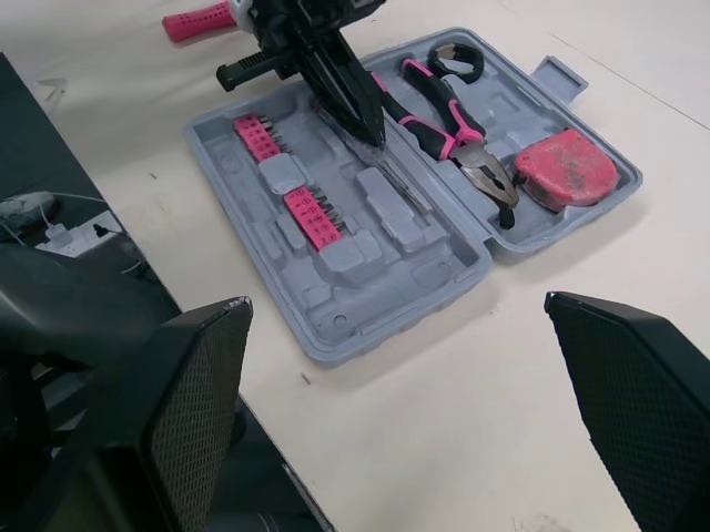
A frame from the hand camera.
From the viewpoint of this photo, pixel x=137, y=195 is 29.6 centimetres away.
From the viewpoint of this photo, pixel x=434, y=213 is 27.3 centimetres away.
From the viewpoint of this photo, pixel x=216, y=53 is 38.2 centimetres away.
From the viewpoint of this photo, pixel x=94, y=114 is 33.6 centimetres away.
